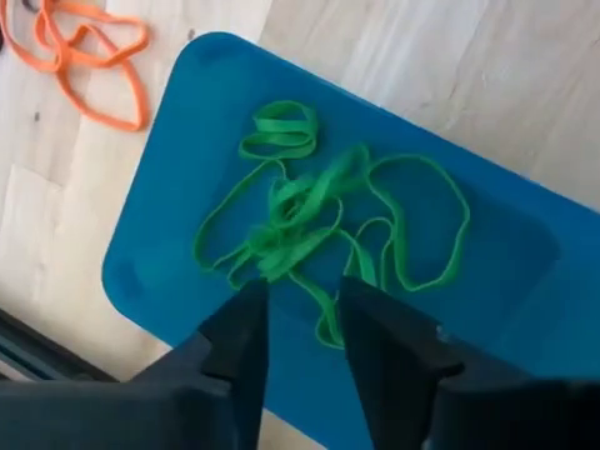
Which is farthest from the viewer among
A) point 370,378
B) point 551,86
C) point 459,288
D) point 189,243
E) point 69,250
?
point 69,250

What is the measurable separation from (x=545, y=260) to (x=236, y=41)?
16.7 centimetres

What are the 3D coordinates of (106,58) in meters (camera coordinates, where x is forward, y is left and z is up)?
(0.224, 0.112, 0.096)

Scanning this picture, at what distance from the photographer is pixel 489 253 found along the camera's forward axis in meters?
0.201

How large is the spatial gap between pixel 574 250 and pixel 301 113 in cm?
14.0

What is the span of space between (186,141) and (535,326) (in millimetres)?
186

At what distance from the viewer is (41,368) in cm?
25.7

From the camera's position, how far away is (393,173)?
20.3 centimetres

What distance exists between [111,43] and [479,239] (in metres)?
0.223

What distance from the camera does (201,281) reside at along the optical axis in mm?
225

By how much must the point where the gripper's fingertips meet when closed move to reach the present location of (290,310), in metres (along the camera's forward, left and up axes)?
(0.119, 0.006, -0.028)

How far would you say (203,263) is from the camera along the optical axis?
23.1cm

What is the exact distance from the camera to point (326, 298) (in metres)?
0.214

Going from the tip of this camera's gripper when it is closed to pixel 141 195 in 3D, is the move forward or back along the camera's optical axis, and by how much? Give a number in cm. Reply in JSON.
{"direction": "forward", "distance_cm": 5.6}

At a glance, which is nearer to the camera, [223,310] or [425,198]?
[223,310]

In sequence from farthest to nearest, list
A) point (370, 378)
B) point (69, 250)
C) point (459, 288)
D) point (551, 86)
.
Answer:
point (69, 250), point (459, 288), point (551, 86), point (370, 378)

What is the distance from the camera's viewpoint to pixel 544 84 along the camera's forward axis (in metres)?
0.184

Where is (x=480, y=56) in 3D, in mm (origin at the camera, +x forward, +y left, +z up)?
(187, -79, 75)

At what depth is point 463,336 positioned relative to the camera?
0.211m

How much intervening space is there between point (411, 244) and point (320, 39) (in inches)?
4.35

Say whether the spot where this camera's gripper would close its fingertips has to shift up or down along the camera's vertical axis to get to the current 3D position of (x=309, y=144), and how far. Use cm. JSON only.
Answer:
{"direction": "up", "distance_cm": 6.0}

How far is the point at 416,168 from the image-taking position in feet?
0.659

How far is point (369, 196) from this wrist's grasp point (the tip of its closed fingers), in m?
0.106

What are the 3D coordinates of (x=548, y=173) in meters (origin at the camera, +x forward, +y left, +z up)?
(0.190, -0.110, 0.023)

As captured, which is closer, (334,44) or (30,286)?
(334,44)

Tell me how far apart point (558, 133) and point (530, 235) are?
0.152 feet

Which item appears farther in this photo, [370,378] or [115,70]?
[115,70]
